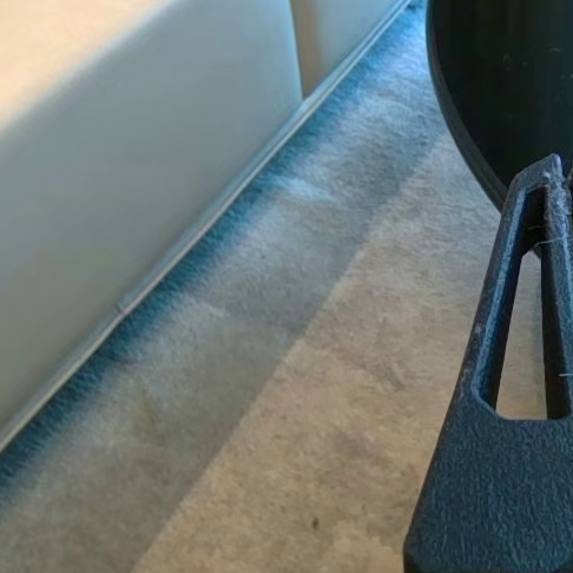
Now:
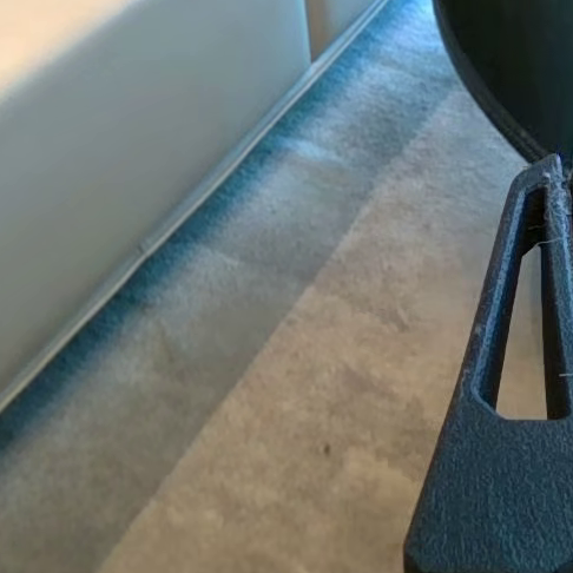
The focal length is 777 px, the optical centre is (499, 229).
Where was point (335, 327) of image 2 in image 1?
[326, 384]
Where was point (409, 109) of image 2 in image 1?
[407, 144]
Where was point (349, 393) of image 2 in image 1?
[340, 459]
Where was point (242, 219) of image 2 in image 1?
[229, 265]
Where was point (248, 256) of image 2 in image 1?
[235, 305]
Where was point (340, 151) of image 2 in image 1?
[334, 190]
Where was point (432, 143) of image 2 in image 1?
[430, 181]
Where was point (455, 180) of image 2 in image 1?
[454, 222]
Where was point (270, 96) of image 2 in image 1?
[259, 137]
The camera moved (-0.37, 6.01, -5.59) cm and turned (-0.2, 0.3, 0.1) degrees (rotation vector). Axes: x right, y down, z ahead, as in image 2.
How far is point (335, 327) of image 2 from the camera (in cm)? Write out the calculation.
In image 1: (326, 384)
Lens distortion: small
Corrected for the turn = (326, 384) rotated by (0.2, -0.3, -0.1) degrees = (322, 382)
Parallax in y = 382 - 327 = 55 px
Pixels from centre = 382 - 229 = 153 px
Depth = (focal length * move down - pixels from centre * move ahead) / parallax = (777 * 6.01 - 153 * (-5.59)) / 55 = (4669.77 - (-855.27)) / 55 = 5525.04 / 55 = 100.5 cm
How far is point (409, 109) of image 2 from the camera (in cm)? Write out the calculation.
In image 1: (407, 144)
Lens distortion: small
Corrected for the turn = (407, 144) rotated by (0.2, -0.3, -0.1) degrees = (403, 141)
Parallax in y = 141 - 109 = 32 px
Pixels from centre = 141 - 229 = -88 px
Depth = (focal length * move down - pixels from centre * move ahead) / parallax = (777 * 6.01 - (-88) * (-5.59)) / 32 = (4669.77 - 491.92) / 32 = 4177.85 / 32 = 130.6 cm
